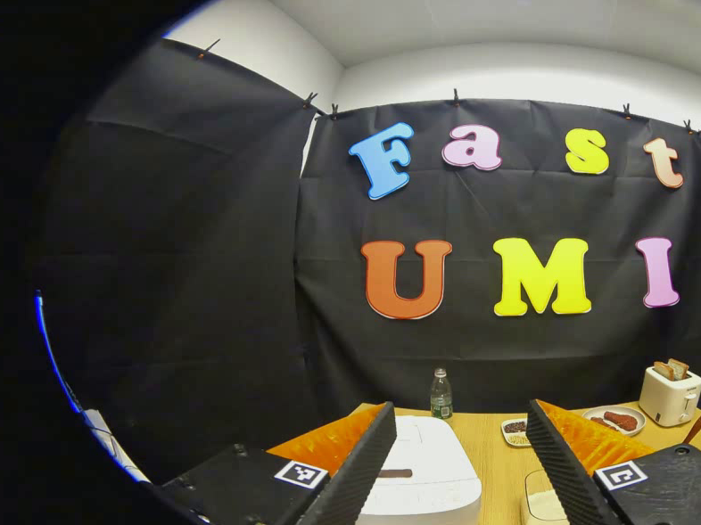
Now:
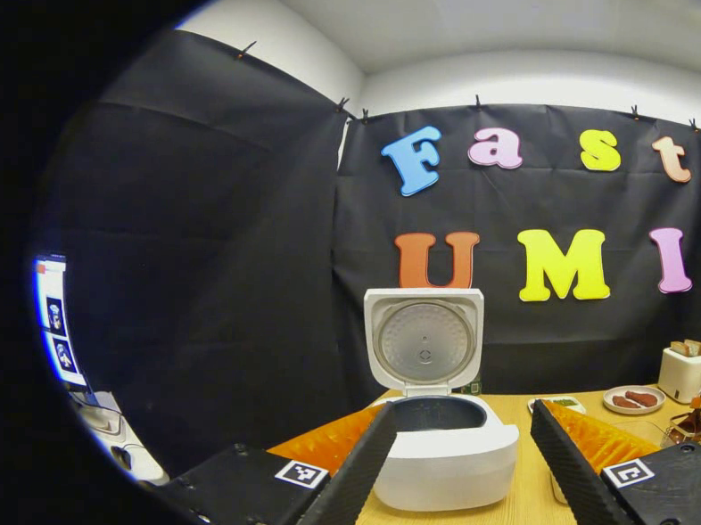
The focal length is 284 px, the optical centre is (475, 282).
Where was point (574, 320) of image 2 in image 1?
[552, 335]
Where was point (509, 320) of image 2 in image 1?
[483, 335]
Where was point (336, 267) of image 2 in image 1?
[299, 278]
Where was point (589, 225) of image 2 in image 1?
[572, 233]
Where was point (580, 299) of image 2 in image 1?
[559, 314]
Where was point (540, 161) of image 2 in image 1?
[521, 162]
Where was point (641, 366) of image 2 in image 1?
[622, 384]
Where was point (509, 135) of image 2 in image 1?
[488, 133]
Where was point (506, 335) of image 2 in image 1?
[479, 351]
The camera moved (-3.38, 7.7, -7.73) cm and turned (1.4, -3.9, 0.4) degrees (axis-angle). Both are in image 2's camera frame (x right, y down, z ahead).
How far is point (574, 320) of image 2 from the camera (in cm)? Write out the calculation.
Match in image 1: (552, 335)
Lens distortion: too large to triangulate
Estimated depth ~ 102.5 cm
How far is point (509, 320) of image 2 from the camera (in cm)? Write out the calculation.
Match in image 1: (483, 335)
Lens distortion: too large to triangulate
Estimated depth ~ 104.8 cm
